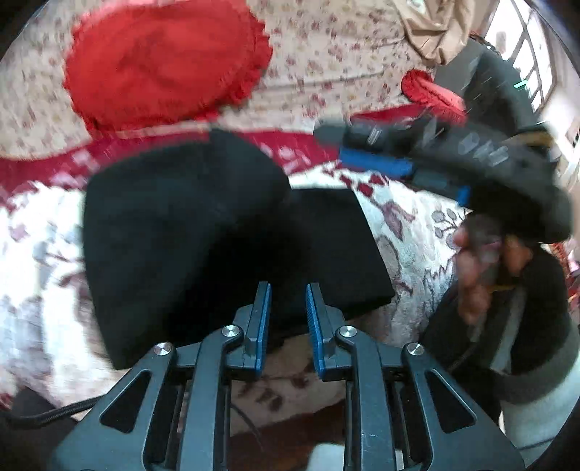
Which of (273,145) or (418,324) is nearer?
(418,324)

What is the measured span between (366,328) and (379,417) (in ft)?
0.543

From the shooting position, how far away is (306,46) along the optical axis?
0.418m

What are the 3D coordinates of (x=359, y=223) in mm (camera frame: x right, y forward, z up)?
(68, 203, 14)

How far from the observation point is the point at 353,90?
19.75 inches

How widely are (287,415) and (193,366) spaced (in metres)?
0.148

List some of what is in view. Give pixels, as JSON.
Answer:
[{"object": "black pants", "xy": [203, 232]}]

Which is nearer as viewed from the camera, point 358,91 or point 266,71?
point 266,71

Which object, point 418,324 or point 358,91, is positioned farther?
point 358,91

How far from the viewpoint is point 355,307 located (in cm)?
15.3

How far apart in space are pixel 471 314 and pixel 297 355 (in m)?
0.144

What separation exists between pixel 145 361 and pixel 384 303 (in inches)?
6.68

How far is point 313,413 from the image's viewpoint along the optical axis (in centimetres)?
15.7

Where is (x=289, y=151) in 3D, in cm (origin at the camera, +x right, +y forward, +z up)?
(0.2, 28.7, 11.7)

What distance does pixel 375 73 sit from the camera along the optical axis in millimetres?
491

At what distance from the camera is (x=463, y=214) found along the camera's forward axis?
0.332 m

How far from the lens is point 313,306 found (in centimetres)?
9.8

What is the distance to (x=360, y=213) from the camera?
0.211 meters
